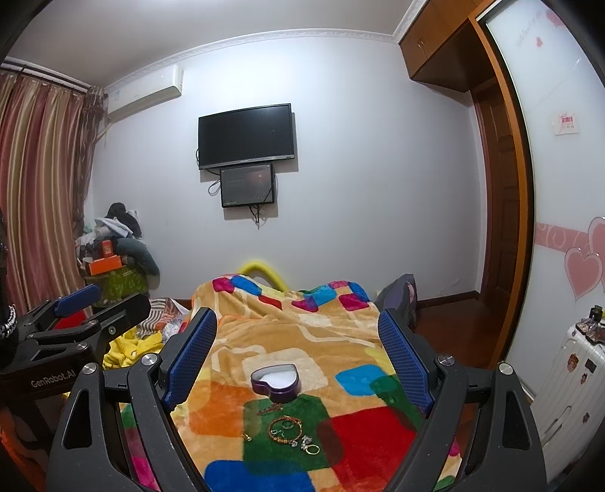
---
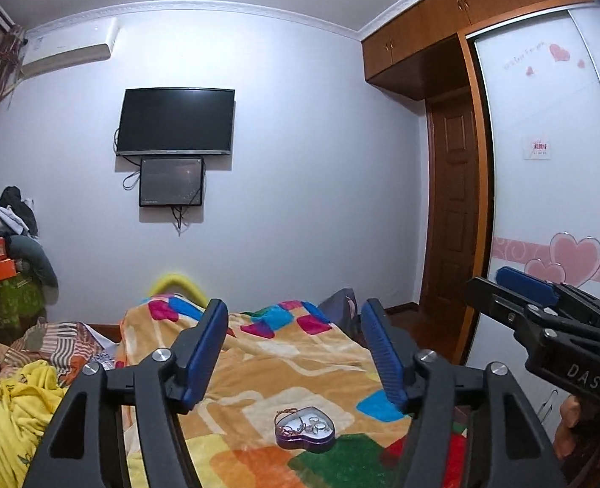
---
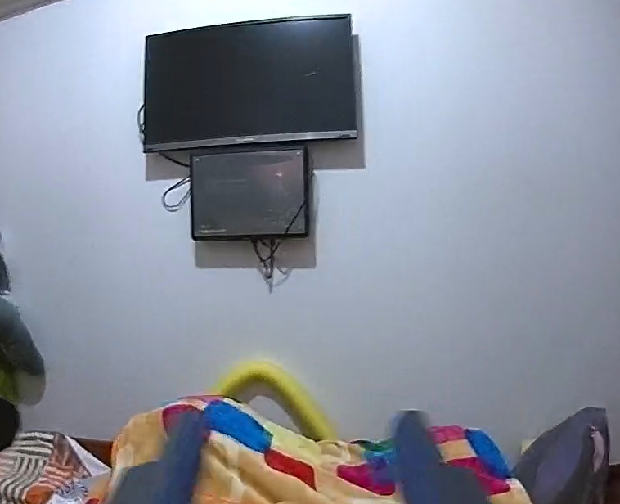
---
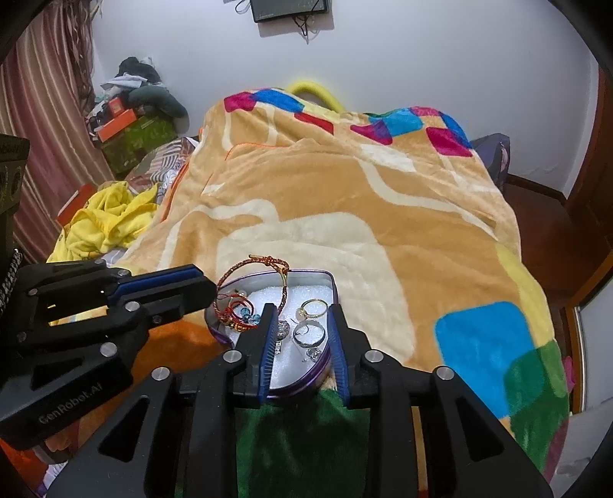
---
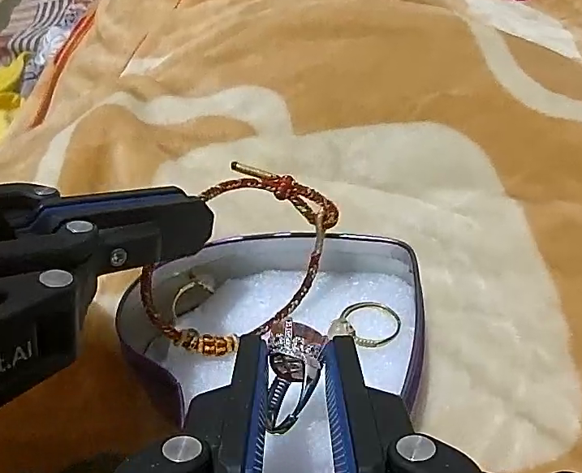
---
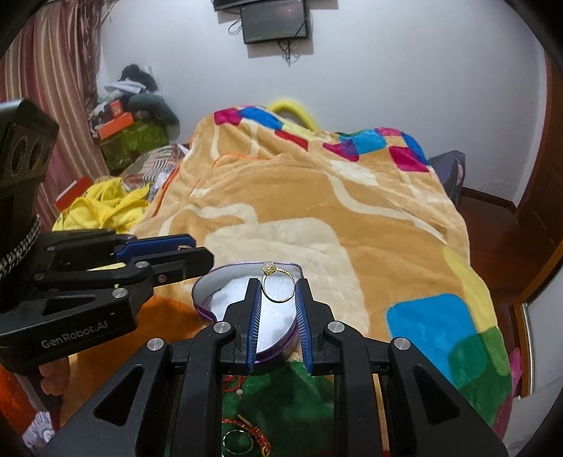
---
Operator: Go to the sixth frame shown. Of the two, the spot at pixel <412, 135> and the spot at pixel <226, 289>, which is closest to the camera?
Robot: The spot at pixel <226, 289>
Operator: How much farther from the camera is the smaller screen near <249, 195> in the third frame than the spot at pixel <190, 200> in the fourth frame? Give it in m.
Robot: 1.16 metres
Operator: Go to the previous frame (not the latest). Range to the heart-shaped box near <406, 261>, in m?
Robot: 0.16 metres
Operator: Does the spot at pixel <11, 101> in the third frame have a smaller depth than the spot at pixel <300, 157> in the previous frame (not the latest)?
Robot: Nope
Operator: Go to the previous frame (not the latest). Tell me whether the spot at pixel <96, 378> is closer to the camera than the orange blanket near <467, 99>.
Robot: Yep
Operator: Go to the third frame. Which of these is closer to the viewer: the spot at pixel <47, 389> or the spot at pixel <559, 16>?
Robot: The spot at pixel <559, 16>
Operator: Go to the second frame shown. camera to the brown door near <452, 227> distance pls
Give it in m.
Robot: 1.91 metres
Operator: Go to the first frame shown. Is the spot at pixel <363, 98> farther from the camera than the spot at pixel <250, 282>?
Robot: Yep
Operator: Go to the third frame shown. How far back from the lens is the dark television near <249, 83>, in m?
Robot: 1.61 metres
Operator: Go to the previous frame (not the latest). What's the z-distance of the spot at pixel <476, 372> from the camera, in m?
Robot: 0.16 metres
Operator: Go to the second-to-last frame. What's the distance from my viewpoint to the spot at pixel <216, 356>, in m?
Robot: 0.15 metres
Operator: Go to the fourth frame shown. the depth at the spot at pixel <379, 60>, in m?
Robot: 0.89 metres
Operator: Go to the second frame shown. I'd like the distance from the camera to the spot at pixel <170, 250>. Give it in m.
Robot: 1.48 metres
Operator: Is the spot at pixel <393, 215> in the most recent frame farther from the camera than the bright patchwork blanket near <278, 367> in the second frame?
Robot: Nope
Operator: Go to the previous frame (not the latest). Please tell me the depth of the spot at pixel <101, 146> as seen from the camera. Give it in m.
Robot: 0.25 metres
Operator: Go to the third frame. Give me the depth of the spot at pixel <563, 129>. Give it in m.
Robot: 1.58 metres
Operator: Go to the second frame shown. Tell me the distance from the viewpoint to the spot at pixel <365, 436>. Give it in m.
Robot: 0.35 metres
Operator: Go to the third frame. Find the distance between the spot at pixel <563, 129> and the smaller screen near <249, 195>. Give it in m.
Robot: 1.11 metres
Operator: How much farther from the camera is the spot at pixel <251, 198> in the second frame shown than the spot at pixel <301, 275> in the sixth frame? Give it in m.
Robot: 1.44 metres
